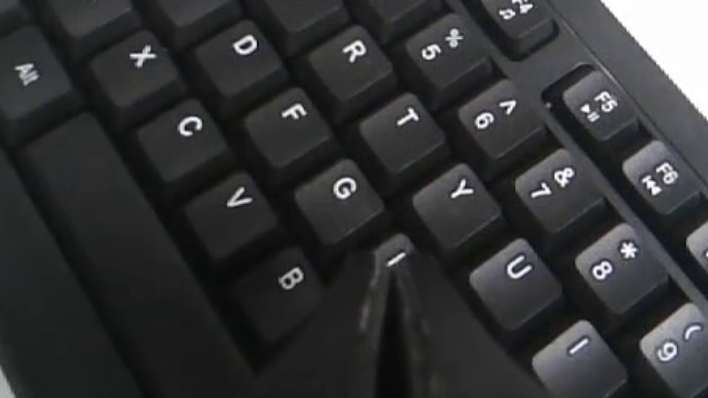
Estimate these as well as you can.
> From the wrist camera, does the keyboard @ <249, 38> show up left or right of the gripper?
Left.
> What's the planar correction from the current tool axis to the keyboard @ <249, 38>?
2.9 centimetres left, then 3.5 centimetres up.
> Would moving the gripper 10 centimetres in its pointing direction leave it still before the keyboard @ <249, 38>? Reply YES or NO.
NO.
